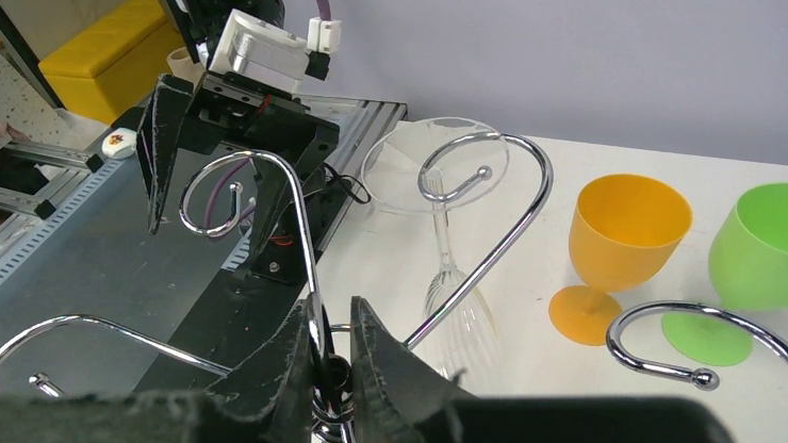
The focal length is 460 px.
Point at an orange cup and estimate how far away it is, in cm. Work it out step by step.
Pixel: (634, 214)
Opposite edges: (570, 228), (644, 280)
Span in the image = sqrt((644 - 570)**2 + (280 - 228)**2) = 90 px
Physical span ~ 7.4 cm
Distance from the camera = focal length * physical span / span in the image = 460 * 7.4 / 90 = 37.8 cm
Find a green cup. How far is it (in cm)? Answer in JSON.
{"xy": [750, 247], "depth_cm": 34.3}
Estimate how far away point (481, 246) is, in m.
0.585
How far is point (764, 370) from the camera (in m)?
0.435
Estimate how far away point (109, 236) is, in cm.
72.5
